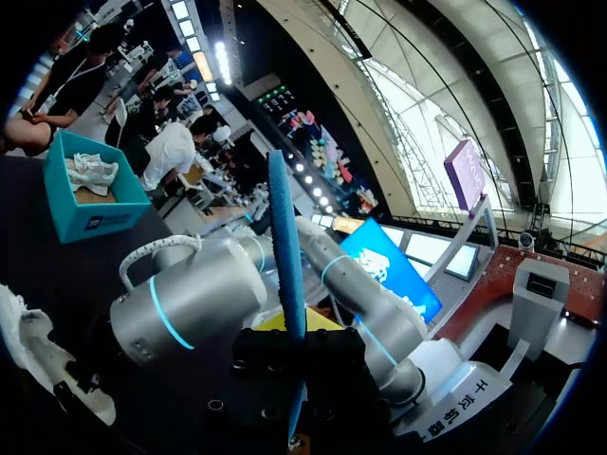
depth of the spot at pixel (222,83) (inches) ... 213.8
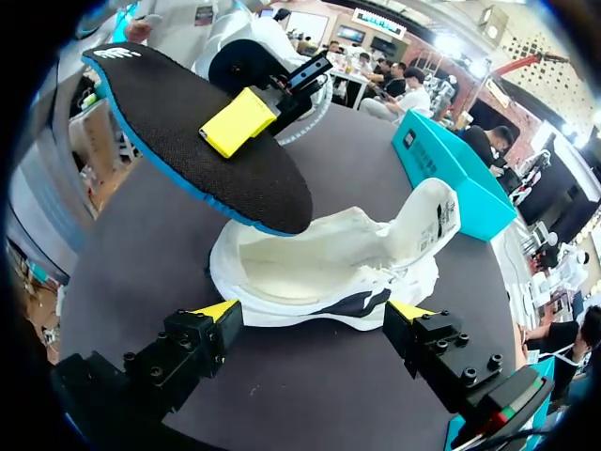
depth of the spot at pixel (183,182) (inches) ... 2.4
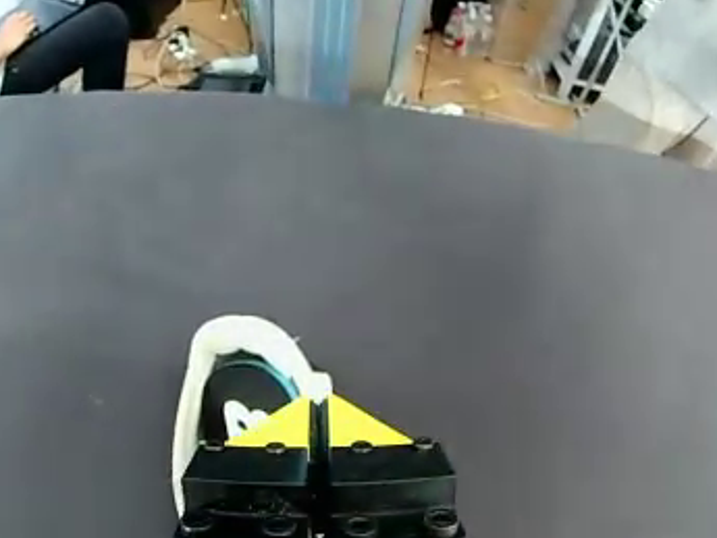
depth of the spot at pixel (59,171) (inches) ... 14.4
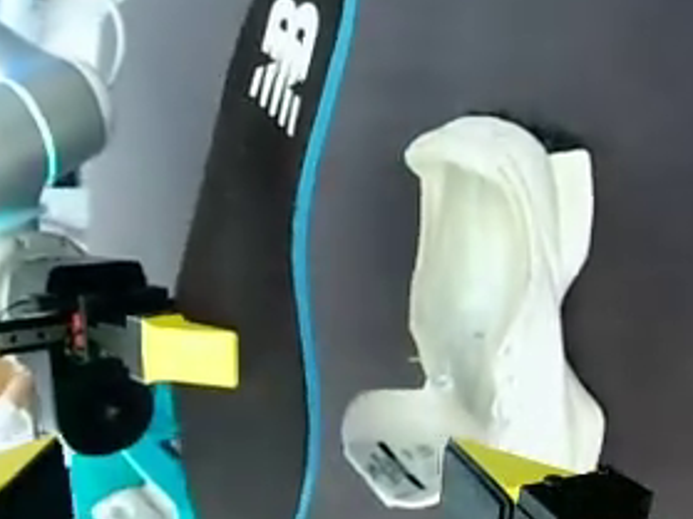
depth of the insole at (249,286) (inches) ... 7.0
